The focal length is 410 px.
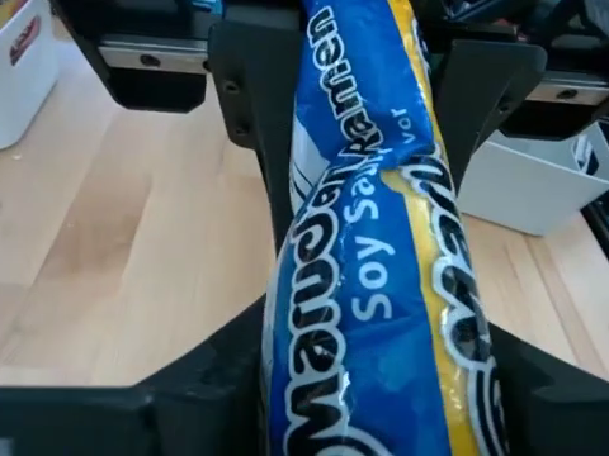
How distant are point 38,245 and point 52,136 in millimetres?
107

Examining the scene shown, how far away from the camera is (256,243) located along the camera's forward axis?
0.305 metres

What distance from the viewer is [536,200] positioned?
0.349 m

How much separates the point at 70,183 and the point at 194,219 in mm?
93

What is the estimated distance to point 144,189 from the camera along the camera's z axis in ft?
1.024

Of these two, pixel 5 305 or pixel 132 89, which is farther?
pixel 5 305

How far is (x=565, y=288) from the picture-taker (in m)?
0.352

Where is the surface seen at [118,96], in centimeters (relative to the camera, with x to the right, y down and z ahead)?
(-6.9, -4.9, 15.4)

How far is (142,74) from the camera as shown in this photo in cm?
14.8

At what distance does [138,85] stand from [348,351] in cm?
13.5

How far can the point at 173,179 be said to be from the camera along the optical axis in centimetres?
32.6

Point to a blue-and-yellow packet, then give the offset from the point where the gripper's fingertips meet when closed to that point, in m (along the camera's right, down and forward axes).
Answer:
[377, 241], offset (0.000, -0.018, -0.042)

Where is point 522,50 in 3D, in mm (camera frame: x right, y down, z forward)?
(63, -51, 117)

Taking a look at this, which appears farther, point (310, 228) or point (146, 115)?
point (146, 115)

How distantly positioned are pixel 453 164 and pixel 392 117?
0.166ft

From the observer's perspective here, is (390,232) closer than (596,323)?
Yes

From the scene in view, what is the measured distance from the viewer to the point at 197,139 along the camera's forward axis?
1.181 feet

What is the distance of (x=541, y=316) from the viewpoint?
32.6 centimetres
